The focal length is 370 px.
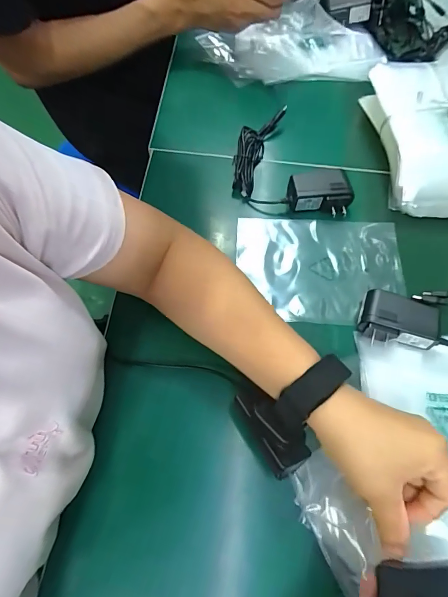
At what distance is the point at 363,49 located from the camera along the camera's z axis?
578 millimetres

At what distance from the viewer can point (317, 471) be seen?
12.65 inches

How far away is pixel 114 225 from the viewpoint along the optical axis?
265mm

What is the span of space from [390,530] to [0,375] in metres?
0.263

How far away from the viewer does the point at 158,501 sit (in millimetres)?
360

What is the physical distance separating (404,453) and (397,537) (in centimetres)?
5.7

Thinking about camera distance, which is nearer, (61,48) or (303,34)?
(61,48)

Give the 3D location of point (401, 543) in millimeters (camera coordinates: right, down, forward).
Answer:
(117, 162, 243)

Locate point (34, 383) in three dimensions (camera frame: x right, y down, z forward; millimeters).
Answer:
(-114, 51, 221)

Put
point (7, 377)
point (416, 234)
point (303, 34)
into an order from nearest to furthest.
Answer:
point (7, 377)
point (416, 234)
point (303, 34)

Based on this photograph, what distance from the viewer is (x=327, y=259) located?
42.0 centimetres

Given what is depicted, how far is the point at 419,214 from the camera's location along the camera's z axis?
43.8 centimetres

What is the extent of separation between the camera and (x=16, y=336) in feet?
0.669

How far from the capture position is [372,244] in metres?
0.427

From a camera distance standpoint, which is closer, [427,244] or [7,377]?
[7,377]

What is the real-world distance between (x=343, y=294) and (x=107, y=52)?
0.446 meters

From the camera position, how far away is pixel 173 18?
1.635 feet

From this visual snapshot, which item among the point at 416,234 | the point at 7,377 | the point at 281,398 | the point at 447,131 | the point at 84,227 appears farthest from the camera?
the point at 416,234

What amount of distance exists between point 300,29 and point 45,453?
659 millimetres

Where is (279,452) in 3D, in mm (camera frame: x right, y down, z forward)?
(41, 115, 275)

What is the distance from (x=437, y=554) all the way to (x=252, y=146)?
0.438 m

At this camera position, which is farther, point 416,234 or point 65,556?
point 416,234

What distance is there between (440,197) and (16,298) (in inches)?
17.38
